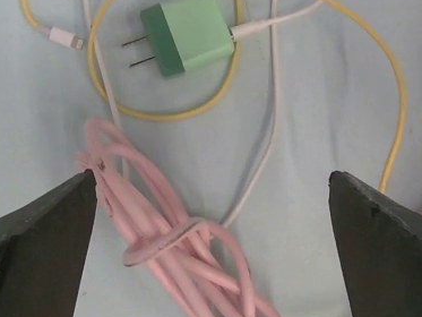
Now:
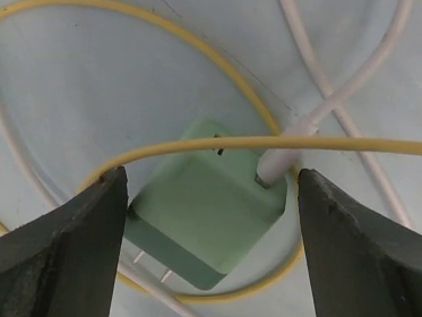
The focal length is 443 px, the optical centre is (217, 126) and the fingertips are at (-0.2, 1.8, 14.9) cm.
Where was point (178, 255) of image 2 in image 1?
[166, 44]
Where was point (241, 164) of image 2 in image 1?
[225, 18]
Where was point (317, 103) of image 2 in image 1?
[266, 18]
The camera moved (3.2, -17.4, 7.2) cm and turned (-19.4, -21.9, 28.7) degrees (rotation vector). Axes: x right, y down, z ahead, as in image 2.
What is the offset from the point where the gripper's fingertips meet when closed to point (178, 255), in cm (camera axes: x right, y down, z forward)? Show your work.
In image 1: (166, 44)
Lens distortion: small
Without the rotation = (166, 44) rotated by (19.4, 21.9, -28.7) degrees = (257, -129)
Parallax in y = -129 - 255 = -384 px
Pixels from centre = -129 - 126 = -255 px
Depth = (focal length * move down - pixels from centre * move ahead) / parallax = (443 * (-17.4) - (-255) * 7.2) / (-384) = (-7708.2 - (-1836)) / (-384) = -5872.2 / (-384) = 15.3 cm
Right of the camera = (x - centre x) * depth / focal length = (178 - 217) * 15.3 / 443 = -1.3 cm
Down from the camera = (y - centre y) * depth / focal length = (255 - 126) * 15.3 / 443 = 4.5 cm
Offset = (right, down, depth) - fingertips = (-1.3, 4.5, 15.3) - (-0.2, 1.8, 14.9) = (-1.1, 2.7, 0.4) cm
Would closing now pinch that exact spot? no
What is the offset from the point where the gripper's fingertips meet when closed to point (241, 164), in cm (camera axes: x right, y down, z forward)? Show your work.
In image 1: (225, 18)
Lens distortion: small
Without the rotation = (225, 18) rotated by (19.4, 21.9, -28.7) degrees = (302, -206)
Parallax in y = -206 - 164 = -370 px
Pixels from centre = -206 - 126 = -332 px
Depth = (focal length * move down - pixels from centre * move ahead) / parallax = (443 * (-17.4) - (-332) * 7.2) / (-370) = (-7708.2 - (-2390.4)) / (-370) = -5317.8 / (-370) = 14.4 cm
Right of the camera = (x - centre x) * depth / focal length = (241 - 217) * 14.4 / 443 = 0.8 cm
Down from the camera = (y - centre y) * depth / focal length = (164 - 126) * 14.4 / 443 = 1.2 cm
Offset = (right, down, depth) - fingertips = (0.8, 1.2, 14.4) - (-0.2, 1.8, 14.9) = (1.0, -0.6, -0.5) cm
Would closing now pinch that exact spot? yes
